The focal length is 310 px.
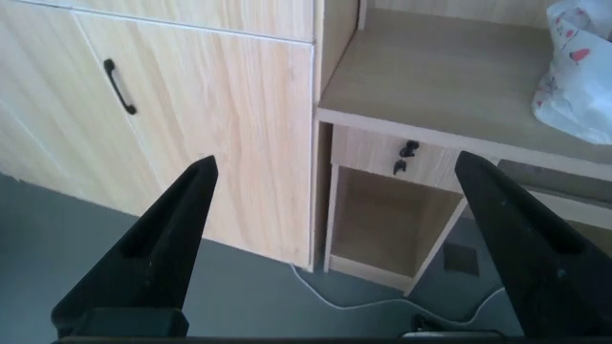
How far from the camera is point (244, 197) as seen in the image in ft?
2.603

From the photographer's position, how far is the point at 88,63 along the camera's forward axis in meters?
0.606

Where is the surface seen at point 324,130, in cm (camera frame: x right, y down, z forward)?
(3.5, -9.7, 60.9)

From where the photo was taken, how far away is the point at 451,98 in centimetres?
55.5

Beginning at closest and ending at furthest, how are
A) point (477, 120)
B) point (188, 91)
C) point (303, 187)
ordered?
point (477, 120) < point (188, 91) < point (303, 187)

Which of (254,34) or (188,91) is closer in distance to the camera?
(254,34)

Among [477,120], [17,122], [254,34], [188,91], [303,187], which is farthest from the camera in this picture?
[17,122]

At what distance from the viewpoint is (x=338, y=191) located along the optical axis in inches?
29.63

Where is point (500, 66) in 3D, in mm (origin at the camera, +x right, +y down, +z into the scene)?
(391, -230, 623)

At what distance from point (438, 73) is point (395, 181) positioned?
576 mm

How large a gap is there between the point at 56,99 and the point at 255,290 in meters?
0.756

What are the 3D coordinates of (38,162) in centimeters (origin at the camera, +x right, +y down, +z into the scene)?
(-87.7, -5.8, 100.8)

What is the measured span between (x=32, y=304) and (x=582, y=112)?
146.1cm

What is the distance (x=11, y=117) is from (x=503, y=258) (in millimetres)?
1159

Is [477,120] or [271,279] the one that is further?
[271,279]

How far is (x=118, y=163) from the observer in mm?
855

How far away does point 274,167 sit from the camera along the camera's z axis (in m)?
0.676

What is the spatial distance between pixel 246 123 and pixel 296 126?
0.104 meters

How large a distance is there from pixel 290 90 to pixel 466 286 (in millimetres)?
905

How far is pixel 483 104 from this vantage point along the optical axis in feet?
1.792

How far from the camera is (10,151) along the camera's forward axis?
0.999m

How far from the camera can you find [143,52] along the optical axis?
54.5 centimetres

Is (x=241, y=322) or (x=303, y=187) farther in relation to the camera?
(x=241, y=322)
